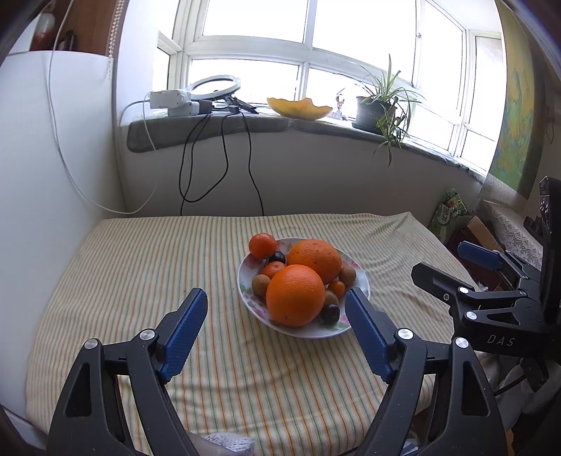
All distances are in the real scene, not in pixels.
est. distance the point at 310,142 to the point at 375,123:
9 in
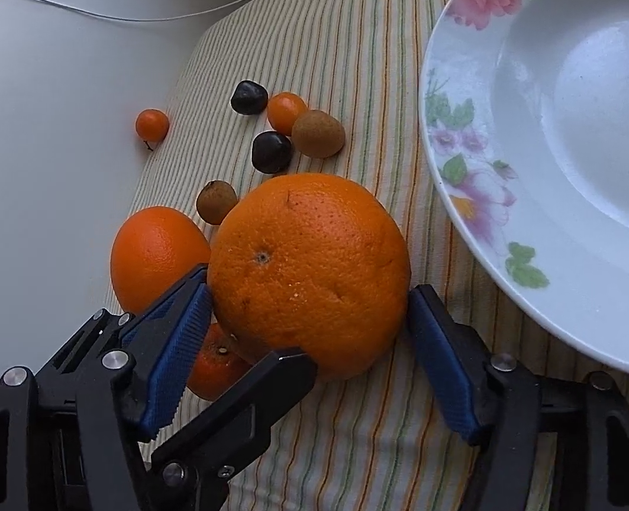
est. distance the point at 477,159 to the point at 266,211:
3 in
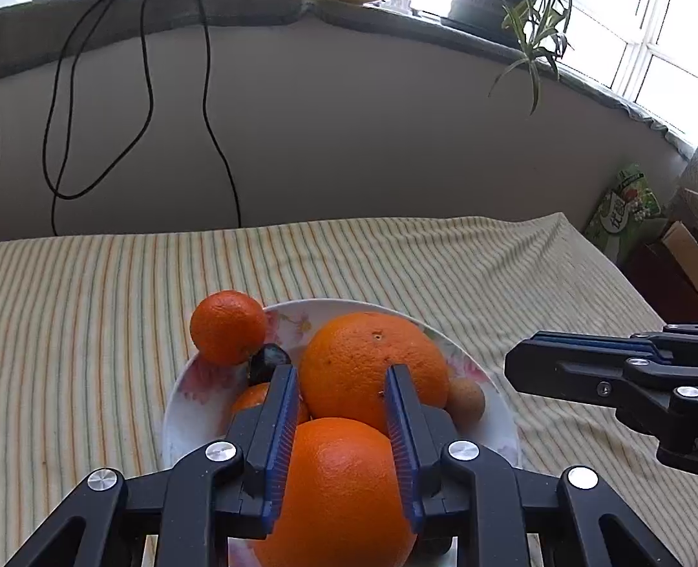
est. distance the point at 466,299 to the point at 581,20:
69 in
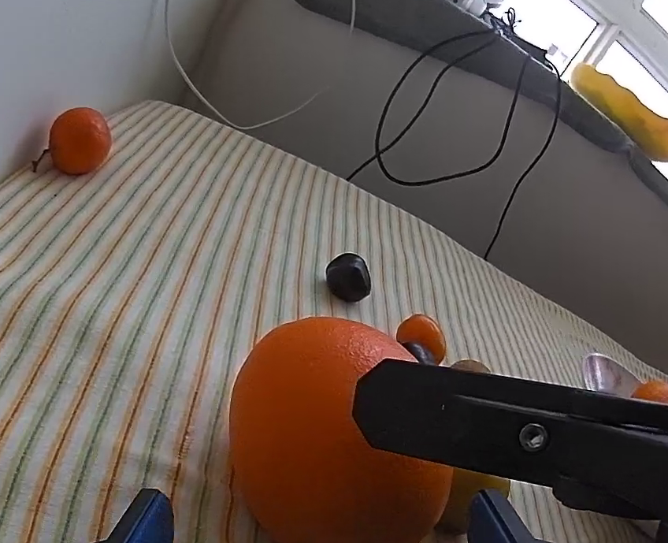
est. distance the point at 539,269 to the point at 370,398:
22 in
